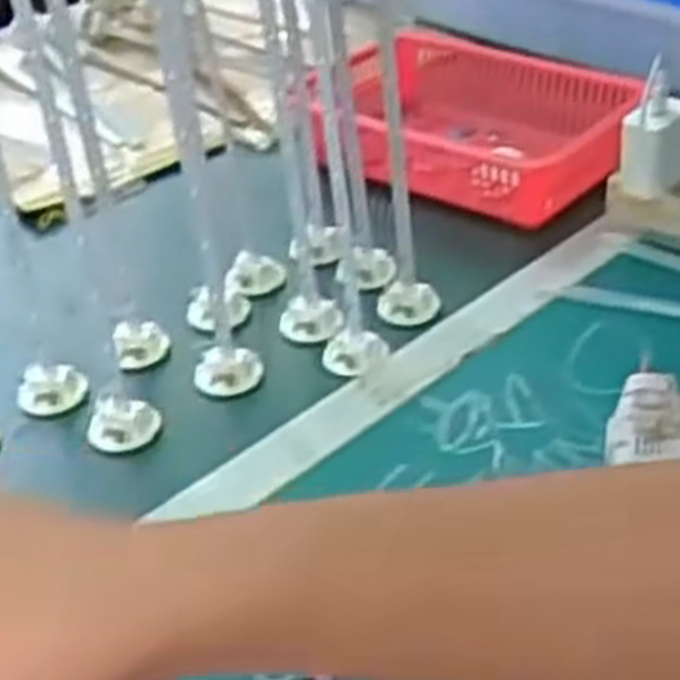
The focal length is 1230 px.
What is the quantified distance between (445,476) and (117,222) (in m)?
0.384

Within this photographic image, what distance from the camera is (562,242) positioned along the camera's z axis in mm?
818

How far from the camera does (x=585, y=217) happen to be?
0.842 m

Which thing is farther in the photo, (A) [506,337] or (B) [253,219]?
(B) [253,219]

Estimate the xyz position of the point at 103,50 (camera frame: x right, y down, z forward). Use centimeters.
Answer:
(-22.9, -28.3, 120.6)

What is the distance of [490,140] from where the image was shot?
39.46 inches

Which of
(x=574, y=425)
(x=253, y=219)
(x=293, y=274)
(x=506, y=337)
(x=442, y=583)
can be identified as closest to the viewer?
(x=442, y=583)

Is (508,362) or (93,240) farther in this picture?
(93,240)

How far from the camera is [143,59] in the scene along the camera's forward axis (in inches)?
46.29

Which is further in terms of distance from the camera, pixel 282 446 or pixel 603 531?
pixel 282 446

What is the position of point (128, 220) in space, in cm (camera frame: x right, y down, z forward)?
(-15.6, -8.8, 91.7)

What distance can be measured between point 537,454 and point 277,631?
1.066ft

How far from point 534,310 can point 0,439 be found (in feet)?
1.060

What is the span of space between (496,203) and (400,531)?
54.5 centimetres

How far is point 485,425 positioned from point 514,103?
39.2cm

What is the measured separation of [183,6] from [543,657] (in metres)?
0.919

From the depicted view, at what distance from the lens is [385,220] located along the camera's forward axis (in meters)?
0.930

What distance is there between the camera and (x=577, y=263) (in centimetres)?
80.1

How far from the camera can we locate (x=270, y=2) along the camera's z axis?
1.343m

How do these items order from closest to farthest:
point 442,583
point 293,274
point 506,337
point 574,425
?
point 442,583
point 574,425
point 506,337
point 293,274

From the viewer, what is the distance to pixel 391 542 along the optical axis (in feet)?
1.144

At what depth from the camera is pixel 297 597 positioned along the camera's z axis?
1.106 ft

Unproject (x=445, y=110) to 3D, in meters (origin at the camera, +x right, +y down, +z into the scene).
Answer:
(0.086, -0.189, 0.997)
